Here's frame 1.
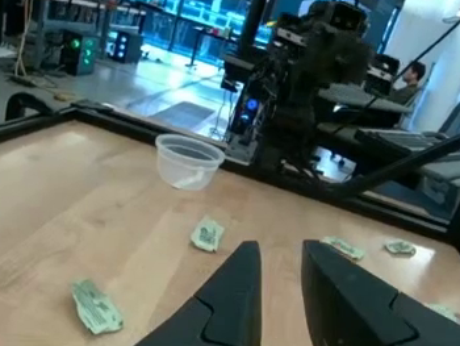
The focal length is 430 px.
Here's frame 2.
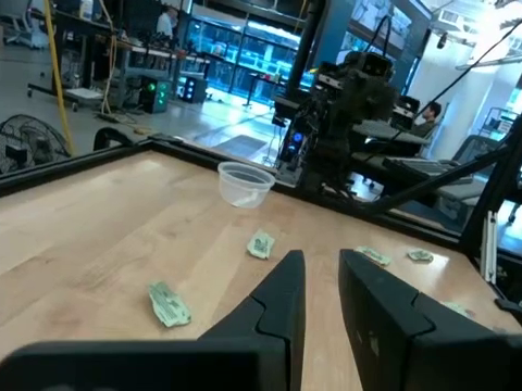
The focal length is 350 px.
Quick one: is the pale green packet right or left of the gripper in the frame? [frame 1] Left
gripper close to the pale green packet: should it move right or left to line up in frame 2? Left
